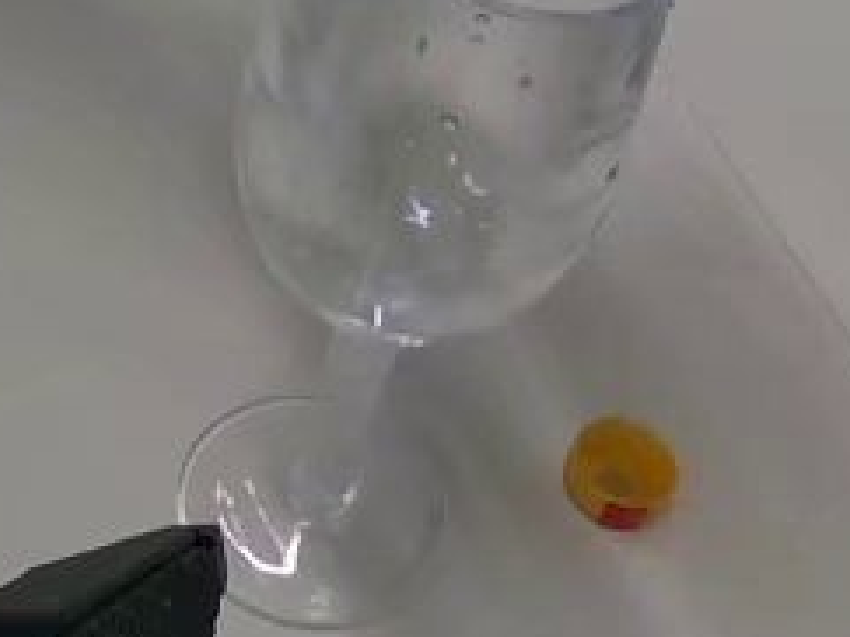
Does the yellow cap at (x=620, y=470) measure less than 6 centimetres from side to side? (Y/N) Y
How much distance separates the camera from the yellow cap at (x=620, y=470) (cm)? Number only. 37.0
